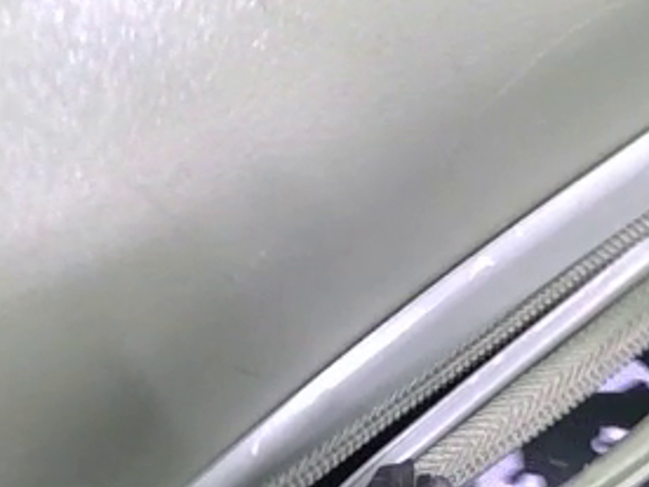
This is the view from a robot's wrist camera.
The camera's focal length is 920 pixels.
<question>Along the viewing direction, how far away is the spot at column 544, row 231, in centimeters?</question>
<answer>14.1</answer>
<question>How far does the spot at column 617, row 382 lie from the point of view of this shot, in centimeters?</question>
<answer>27.3</answer>
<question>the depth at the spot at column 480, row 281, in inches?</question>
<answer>5.5</answer>
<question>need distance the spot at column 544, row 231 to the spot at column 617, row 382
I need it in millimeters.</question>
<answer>150</answer>
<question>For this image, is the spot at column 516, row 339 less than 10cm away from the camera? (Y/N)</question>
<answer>N</answer>
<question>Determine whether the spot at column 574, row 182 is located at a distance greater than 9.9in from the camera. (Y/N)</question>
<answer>N</answer>
